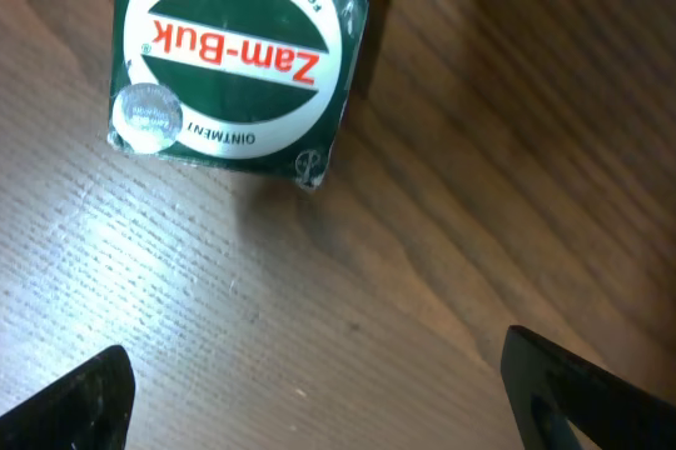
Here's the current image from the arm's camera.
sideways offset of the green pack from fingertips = left: 1.9 cm
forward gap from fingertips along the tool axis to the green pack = 4.1 cm
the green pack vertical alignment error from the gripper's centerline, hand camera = up: 6.4 cm
